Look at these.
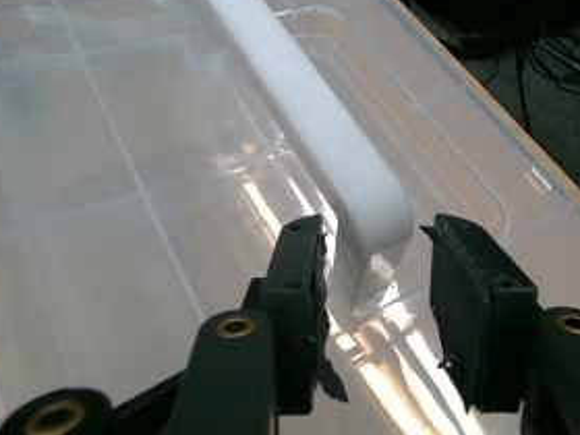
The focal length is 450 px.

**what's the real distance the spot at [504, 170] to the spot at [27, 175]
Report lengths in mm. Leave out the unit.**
381

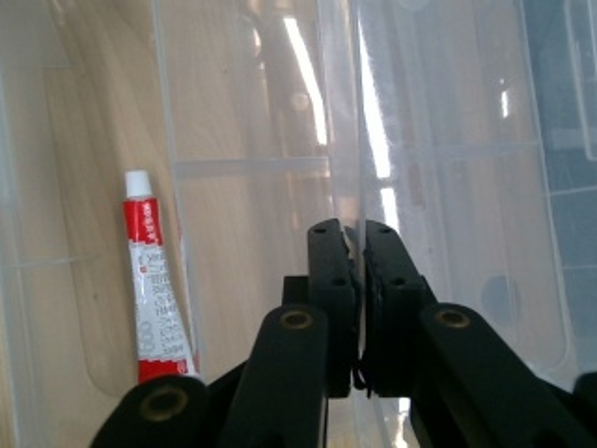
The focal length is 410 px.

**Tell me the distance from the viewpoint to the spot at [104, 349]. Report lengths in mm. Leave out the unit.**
257

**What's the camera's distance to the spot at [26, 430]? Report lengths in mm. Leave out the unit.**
242

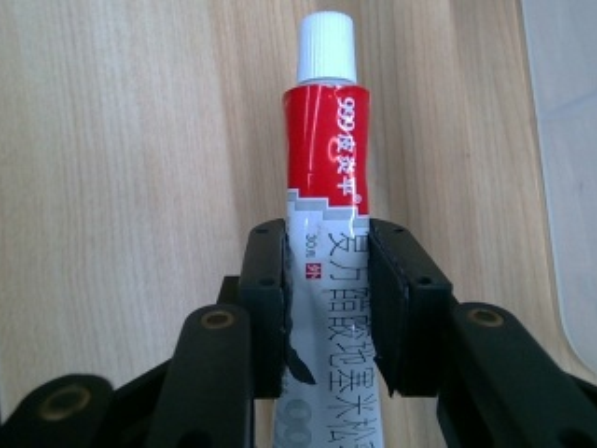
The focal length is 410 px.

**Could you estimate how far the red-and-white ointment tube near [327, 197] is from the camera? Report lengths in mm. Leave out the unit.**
94

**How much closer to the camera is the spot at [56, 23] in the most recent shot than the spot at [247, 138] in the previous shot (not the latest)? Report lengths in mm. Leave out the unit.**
166

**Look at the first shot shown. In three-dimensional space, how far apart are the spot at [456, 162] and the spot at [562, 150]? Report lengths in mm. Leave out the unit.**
1218

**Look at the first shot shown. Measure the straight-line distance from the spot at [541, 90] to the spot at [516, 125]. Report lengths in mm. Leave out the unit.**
1306

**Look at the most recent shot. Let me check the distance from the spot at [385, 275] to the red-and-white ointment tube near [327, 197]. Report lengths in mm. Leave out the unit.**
23

